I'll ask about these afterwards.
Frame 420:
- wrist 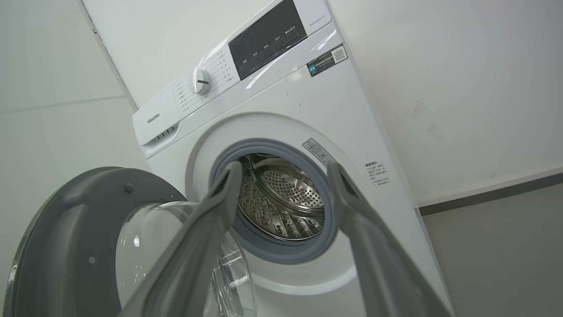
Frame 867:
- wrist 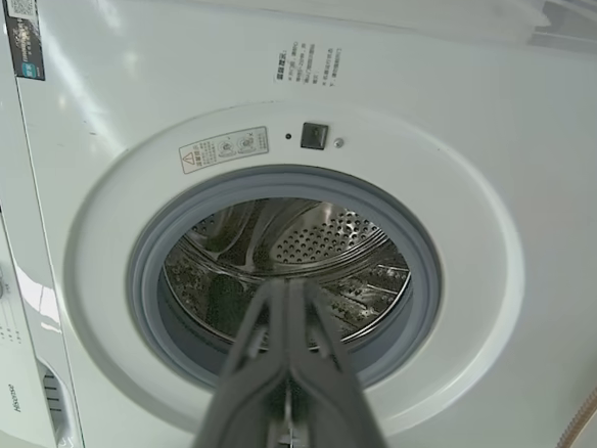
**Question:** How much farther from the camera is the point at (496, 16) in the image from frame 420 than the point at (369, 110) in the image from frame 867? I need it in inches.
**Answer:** 9.2 in.

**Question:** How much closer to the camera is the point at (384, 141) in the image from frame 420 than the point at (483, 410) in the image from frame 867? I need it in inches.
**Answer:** 10.2 in.

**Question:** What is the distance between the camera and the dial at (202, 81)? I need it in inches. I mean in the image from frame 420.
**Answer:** 18.0 in.

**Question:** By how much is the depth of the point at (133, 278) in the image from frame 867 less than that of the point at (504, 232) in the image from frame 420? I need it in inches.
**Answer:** 6.2 in.

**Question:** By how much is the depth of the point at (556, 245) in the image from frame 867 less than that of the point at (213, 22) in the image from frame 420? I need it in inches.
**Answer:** 21.1 in.

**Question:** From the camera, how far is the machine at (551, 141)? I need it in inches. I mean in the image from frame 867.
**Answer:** 17.1 in.

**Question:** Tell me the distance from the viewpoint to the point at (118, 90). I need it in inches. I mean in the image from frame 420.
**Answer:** 51.4 in.

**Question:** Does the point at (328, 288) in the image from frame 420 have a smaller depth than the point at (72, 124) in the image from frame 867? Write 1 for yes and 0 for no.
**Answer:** 0

